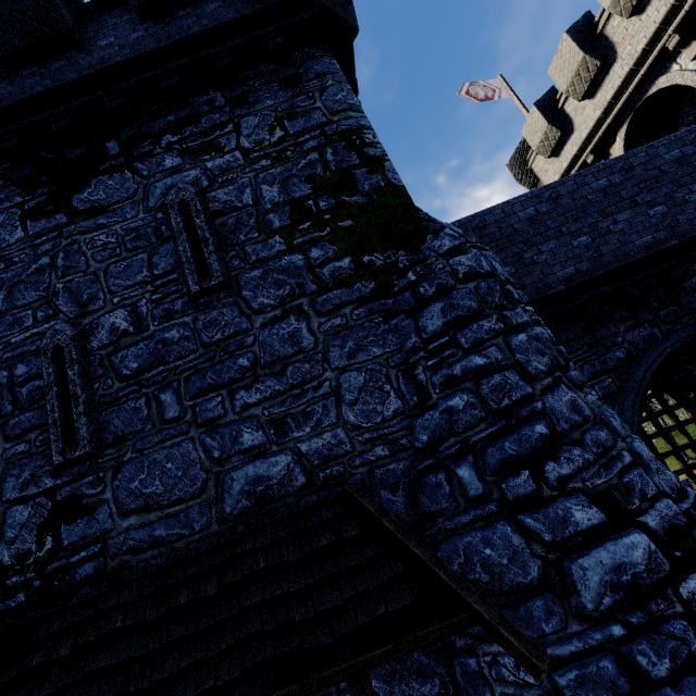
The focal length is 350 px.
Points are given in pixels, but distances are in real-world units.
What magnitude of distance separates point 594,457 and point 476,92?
62.6 ft

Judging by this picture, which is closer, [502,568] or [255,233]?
[502,568]

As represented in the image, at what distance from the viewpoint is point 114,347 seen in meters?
5.09

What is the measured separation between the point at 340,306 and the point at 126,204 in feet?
13.5

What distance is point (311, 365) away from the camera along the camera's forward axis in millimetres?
4730

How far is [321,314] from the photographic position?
493cm

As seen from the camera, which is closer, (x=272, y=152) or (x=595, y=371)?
(x=272, y=152)

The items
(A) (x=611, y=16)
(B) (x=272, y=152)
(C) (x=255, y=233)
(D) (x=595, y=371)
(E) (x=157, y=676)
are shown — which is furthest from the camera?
(A) (x=611, y=16)

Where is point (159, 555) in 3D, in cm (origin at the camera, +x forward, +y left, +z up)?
(424, 230, -252)

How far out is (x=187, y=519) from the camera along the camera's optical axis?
170 inches

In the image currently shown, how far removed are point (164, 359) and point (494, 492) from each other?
15.0 ft

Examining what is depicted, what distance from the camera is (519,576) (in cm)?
341

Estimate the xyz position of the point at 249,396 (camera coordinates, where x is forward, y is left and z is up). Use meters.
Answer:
(4.69, 1.33, -0.65)

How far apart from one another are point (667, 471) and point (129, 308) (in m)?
7.41

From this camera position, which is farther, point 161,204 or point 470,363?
point 161,204

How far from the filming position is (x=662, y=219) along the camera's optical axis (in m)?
7.84

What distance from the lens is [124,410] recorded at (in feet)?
15.8

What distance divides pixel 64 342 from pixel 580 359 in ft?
31.4

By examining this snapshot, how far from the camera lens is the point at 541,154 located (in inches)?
589

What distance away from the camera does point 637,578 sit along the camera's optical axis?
3.15 m

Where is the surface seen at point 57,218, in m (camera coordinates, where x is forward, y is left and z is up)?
(5.88, 4.92, 2.20)

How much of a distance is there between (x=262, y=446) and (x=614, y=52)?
15.6m

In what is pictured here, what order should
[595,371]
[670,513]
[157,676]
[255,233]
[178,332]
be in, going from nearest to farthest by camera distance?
[157,676]
[670,513]
[178,332]
[255,233]
[595,371]
